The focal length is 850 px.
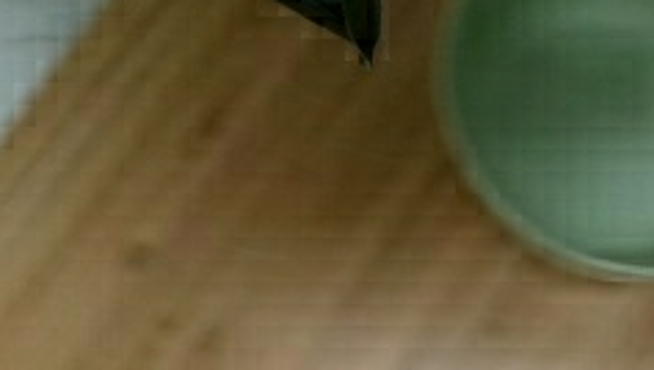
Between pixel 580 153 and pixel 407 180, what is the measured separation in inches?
2.34

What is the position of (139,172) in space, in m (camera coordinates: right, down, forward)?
(-0.065, -0.004, 0.305)

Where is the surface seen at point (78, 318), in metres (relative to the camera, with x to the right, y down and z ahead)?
(-0.083, 0.045, 0.296)

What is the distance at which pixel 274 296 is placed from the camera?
0.948 feet

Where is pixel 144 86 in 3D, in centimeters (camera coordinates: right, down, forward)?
(-6.4, -3.4, 31.2)

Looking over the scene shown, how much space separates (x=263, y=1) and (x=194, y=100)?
0.04m

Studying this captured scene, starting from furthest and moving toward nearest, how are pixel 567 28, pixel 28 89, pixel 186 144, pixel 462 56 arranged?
pixel 28 89 > pixel 186 144 > pixel 567 28 > pixel 462 56

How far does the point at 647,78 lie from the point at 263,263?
0.14 meters

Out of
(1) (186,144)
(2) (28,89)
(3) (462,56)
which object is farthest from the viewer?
(2) (28,89)

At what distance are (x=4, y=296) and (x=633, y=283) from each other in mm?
212

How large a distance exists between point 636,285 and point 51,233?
0.654 ft

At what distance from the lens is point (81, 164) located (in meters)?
0.31

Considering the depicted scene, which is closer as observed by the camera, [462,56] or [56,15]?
[462,56]

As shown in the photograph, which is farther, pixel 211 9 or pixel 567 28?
pixel 211 9

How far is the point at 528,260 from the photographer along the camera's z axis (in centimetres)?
27.9

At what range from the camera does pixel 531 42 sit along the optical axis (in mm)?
284

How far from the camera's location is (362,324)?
0.28 meters

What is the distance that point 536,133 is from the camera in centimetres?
28.1

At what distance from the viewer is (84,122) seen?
1.023 feet

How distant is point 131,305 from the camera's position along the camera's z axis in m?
0.29

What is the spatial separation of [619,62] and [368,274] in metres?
0.11

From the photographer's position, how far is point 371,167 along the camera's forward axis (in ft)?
0.97
